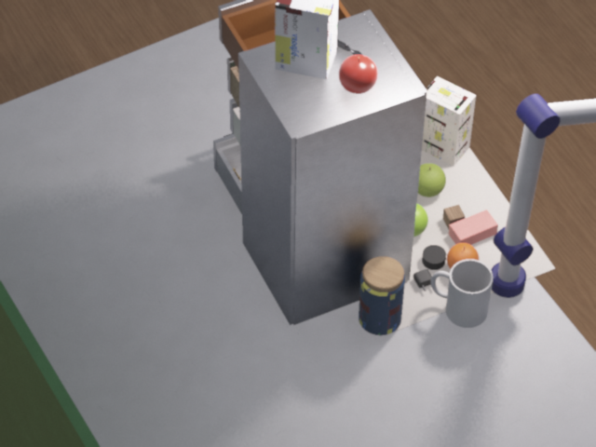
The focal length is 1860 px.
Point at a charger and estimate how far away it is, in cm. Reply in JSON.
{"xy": [423, 278], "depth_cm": 364.5}
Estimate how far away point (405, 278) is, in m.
3.65
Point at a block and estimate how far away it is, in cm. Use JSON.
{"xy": [453, 215], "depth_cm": 372.8}
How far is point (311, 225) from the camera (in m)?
3.38
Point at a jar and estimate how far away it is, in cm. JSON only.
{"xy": [381, 295], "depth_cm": 347.7}
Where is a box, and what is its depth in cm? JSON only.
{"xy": [305, 36], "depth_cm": 318.9}
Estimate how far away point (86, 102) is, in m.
3.96
